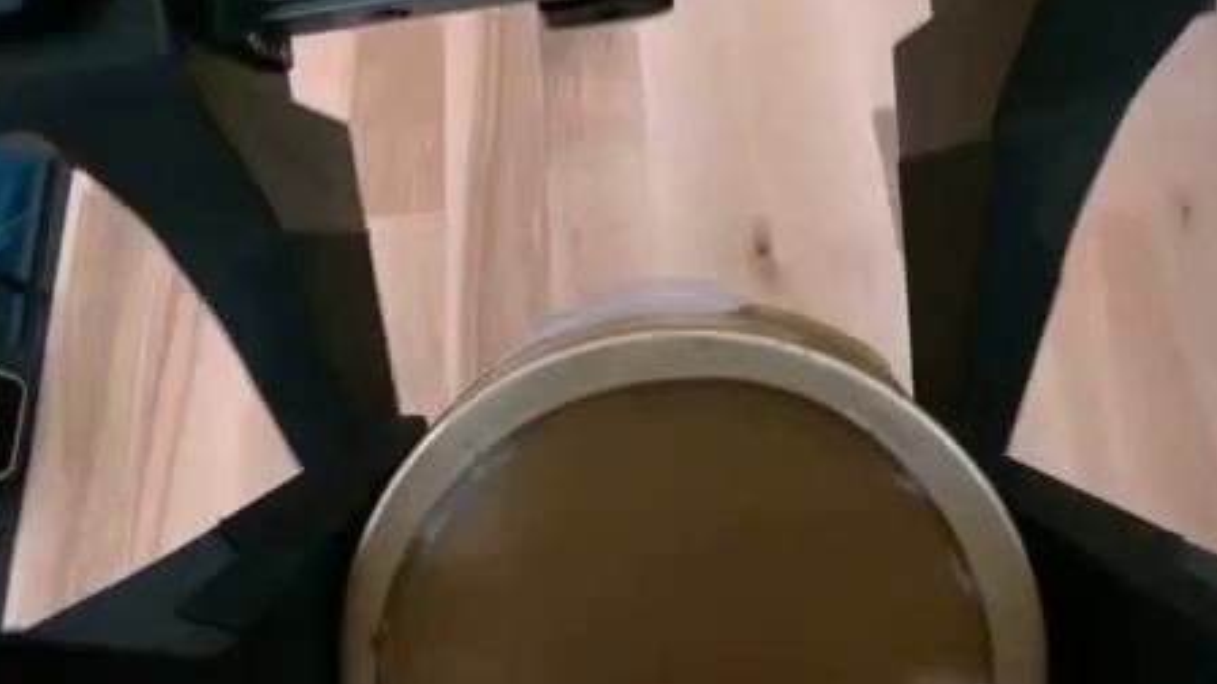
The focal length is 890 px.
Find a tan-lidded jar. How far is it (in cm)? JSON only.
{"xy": [691, 593], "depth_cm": 7.3}
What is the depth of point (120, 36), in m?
0.10
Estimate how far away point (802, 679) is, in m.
0.07
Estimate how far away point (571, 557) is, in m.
0.07
